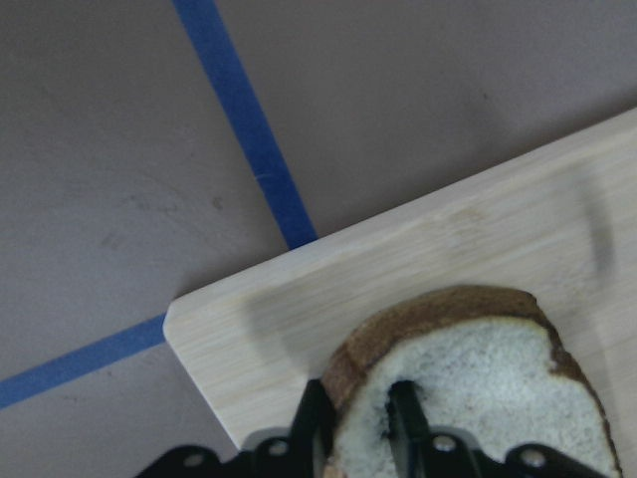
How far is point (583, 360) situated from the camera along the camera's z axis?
0.161 metres

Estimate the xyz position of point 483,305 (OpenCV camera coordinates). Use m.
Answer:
(0.047, 0.020, 0.136)

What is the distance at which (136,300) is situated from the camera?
149 millimetres

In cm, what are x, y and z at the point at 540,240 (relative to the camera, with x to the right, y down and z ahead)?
(6.6, 0.1, 14.0)

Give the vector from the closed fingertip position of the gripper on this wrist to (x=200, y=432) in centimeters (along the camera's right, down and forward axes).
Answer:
(-5.7, 1.4, 1.3)

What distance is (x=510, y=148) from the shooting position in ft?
0.473

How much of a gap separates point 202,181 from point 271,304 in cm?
4.2

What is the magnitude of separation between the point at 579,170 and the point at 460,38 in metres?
0.052

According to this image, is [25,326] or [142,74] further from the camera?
[25,326]

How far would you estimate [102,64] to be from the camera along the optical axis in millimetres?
122

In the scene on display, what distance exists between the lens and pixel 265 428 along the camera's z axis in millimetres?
156

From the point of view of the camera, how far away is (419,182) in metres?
0.145

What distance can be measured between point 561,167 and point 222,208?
10.1 centimetres

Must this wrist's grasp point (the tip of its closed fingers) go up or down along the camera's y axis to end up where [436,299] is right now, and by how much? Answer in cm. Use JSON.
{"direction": "up", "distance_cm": 4.1}

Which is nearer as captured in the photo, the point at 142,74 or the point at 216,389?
the point at 142,74

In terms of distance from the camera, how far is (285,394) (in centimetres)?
15.2

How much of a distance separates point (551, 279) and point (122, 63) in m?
0.141

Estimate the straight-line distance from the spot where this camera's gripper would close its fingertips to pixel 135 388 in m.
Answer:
0.077

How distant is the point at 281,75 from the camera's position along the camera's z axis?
128mm

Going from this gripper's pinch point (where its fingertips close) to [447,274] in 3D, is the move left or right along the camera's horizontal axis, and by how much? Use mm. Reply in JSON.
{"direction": "right", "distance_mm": 27}

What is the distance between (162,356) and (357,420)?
7.0 cm

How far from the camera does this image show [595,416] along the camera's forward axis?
14.7cm

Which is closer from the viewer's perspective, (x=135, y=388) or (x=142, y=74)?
(x=142, y=74)

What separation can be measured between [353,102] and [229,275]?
6.7cm

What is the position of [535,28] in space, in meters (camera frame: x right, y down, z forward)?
(0.061, -0.059, 0.131)
